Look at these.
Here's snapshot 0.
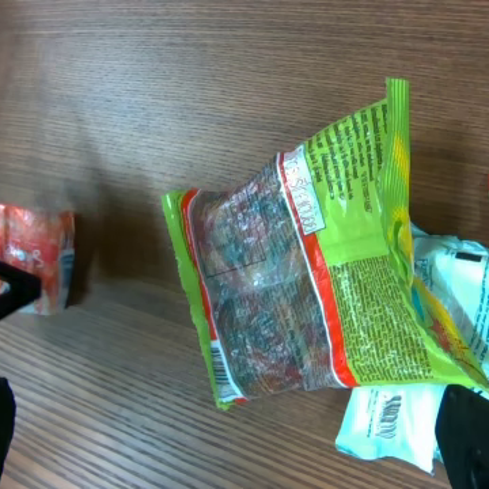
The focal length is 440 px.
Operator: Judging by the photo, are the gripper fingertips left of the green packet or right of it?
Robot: left
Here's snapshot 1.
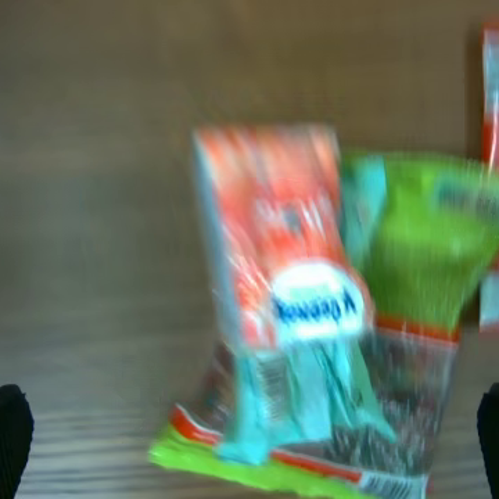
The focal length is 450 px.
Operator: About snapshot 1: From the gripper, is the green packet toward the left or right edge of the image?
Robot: right
